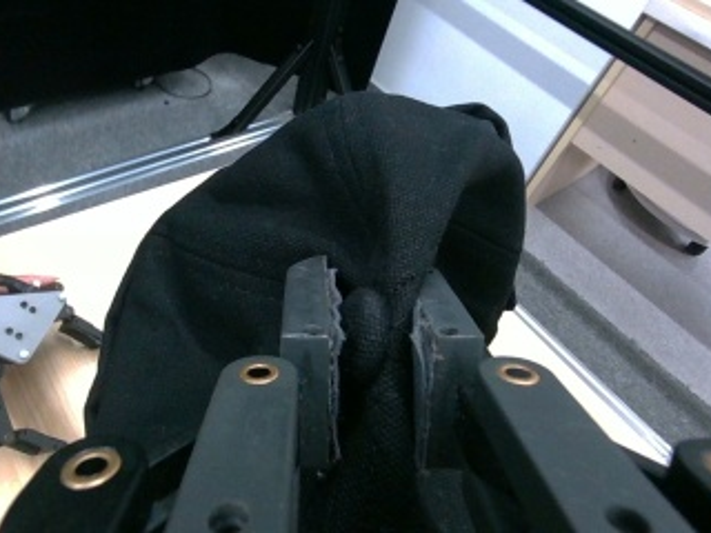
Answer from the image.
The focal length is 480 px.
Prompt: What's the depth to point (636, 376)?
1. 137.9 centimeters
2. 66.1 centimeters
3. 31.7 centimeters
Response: 1.

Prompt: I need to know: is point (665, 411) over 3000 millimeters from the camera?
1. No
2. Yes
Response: 1.

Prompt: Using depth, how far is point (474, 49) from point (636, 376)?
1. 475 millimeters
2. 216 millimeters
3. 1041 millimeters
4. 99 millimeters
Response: 3.

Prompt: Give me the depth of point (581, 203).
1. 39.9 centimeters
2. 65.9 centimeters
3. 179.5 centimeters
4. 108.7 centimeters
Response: 3.

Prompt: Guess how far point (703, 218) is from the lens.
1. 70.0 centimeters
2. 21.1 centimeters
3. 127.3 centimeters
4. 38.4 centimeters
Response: 3.

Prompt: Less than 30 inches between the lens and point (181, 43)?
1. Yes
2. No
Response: 2.

